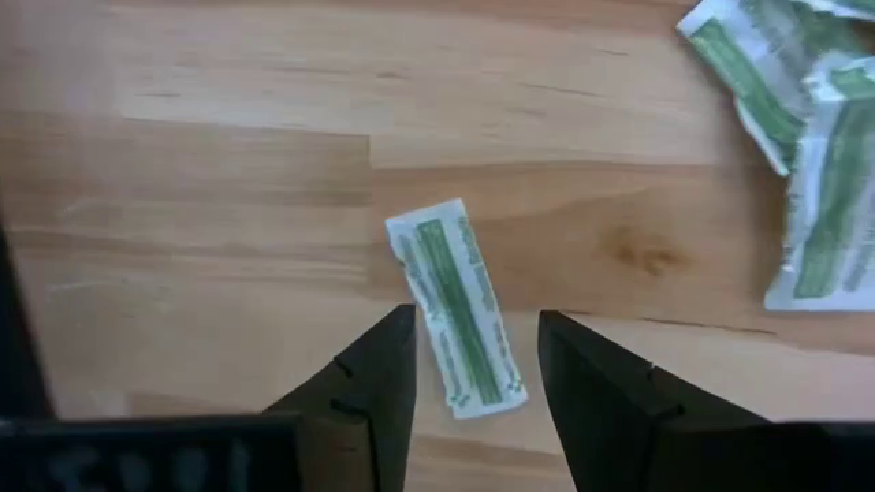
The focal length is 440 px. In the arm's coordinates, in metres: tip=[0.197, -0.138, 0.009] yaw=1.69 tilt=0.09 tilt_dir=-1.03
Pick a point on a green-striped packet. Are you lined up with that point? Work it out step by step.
Green-striped packet: at (455, 308)
Where the gripper would land: (482, 311)
Offset right in the image ≈ -0.007 m
Offset up in the image ≈ 0.000 m
Image right, in the arm's axes = (cos(yaw), sin(yaw)) = (cos(1.69), sin(1.69)) = (-0.119, 0.993)
Image up, in the arm's axes = (-sin(yaw), cos(yaw)) = (-0.993, -0.119)
Move = offset right × image right + offset up × image up = -0.007 × (-0.119, 0.993) + 0.000 × (-0.993, -0.119) = (0.001, -0.007) m
New position = tip + move = (0.197, -0.138) + (0.001, -0.007) = (0.198, -0.145) m
Distance to move = √(0.001² + (-0.007)²) = 0.007 m
Lined up (within 0.02 m)? 0.007 < 0.02, so yes
